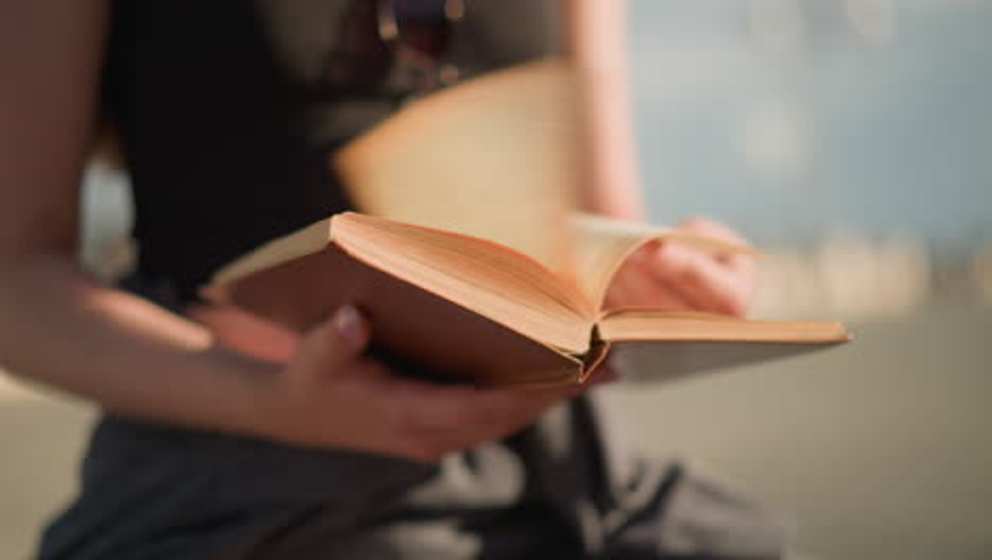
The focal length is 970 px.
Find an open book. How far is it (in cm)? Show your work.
Location: (490, 302)
Edges: (223, 270), (840, 340)
Span in the image = sqrt((840 - 223)^2 + (340 - 270)^2) = 621 px
Actual span: about 28.0 cm
Depth = focal length * actual span / span in the image = 970 * 28.0 / 621 = 43.7 cm
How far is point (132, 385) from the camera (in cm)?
61.2
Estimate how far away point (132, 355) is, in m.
0.613
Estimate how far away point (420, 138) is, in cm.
53.1
